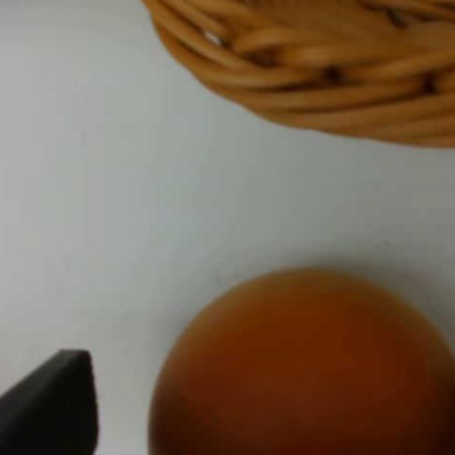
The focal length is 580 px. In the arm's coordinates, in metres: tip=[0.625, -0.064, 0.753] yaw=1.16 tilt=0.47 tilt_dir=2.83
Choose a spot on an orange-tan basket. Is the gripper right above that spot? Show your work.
Orange-tan basket: at (417, 68)
Where the gripper would land: (294, 377)
Gap right in the picture ~ 0.020 m
Gap up in the picture ~ 0.052 m
Picture right, in the arm's axes = (cos(yaw), sin(yaw)) = (cos(1.16), sin(1.16)) = (0.399, 0.917)
Picture up, in the arm's axes = (-sin(yaw), cos(yaw)) = (-0.917, 0.399)
Move = gap right * picture right + gap up * picture up = 0.020 * (0.399, 0.917) + 0.052 * (-0.917, 0.399) = (-0.040, 0.039) m
New position = tip + move = (0.625, -0.064) + (-0.040, 0.039) = (0.585, -0.025) m
Length of the move = sqrt((-0.040)**2 + 0.039**2) = 0.056 m
Lined up (within 0.02 m)? 0.056 >= 0.02, so no
